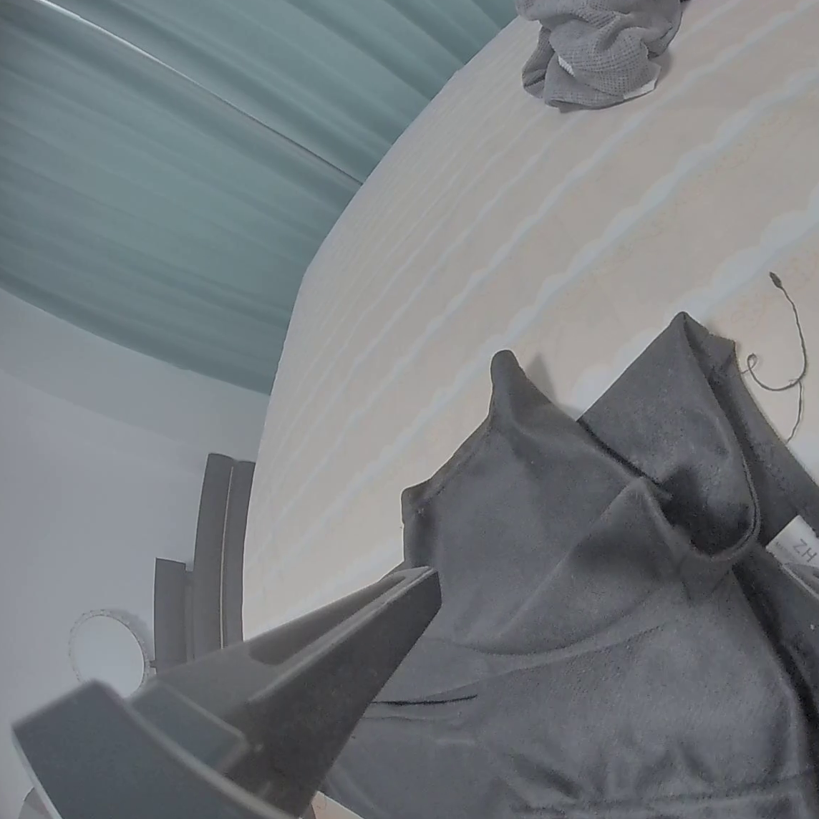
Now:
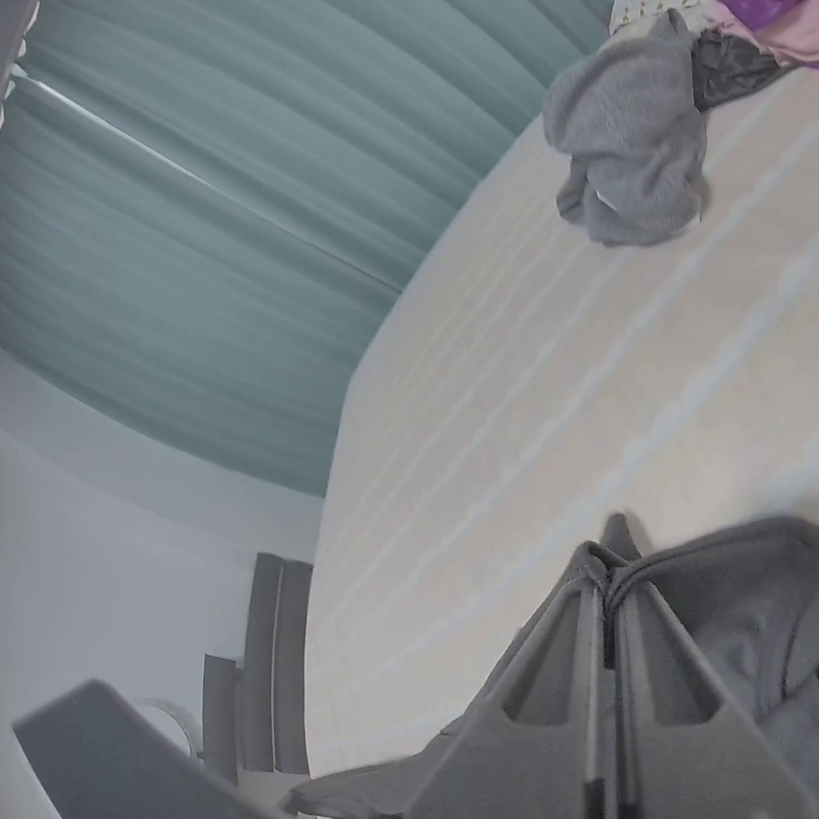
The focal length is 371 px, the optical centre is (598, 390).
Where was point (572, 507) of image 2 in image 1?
[484, 348]
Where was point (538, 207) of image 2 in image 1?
[507, 85]
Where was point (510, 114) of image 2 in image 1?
[502, 11]
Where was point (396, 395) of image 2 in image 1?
[346, 274]
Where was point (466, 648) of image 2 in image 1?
[375, 502]
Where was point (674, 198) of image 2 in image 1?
[628, 58]
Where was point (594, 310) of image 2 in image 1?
[538, 167]
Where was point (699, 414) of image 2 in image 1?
[616, 249]
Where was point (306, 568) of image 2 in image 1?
[257, 468]
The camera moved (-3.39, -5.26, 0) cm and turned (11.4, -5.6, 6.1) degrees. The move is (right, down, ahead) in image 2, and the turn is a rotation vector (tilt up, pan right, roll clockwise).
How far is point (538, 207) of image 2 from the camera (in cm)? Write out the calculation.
Match in image 1: (507, 85)
Lens distortion: too large to triangulate
Depth ≈ 52.2 cm
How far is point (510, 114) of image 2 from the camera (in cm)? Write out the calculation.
Match in image 1: (502, 11)
Lens distortion: too large to triangulate
Depth ≈ 114.0 cm
